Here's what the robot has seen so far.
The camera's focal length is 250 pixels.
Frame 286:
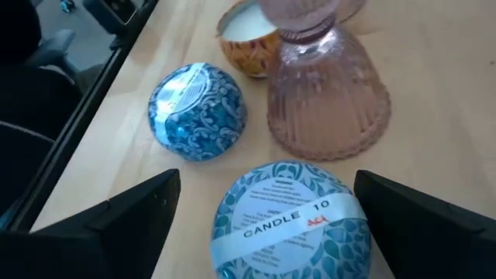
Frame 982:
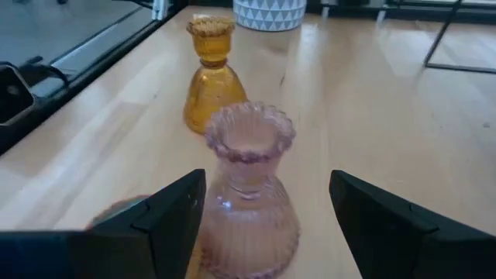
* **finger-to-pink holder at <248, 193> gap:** 0.7 inches
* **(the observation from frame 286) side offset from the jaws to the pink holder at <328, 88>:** right: 1.0 inches
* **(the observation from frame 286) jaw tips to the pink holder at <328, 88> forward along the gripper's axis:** 0.8 inches
